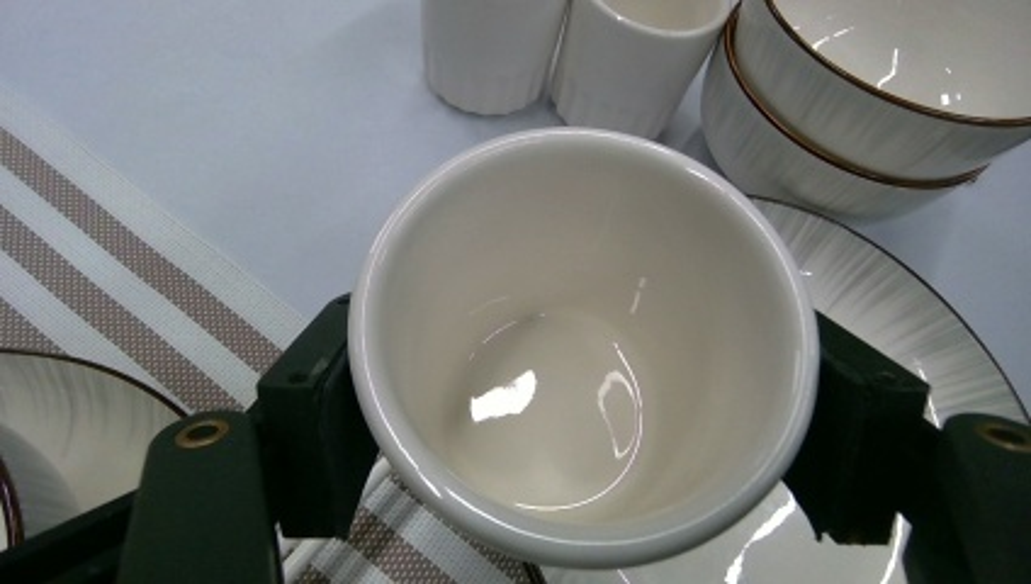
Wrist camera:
camera to the white ribbed cup distance pls
In cm, please.
Answer: 12 cm
Does the white ribbed cup surpass 3.1 cm in width? (Y/N)
Answer: Y
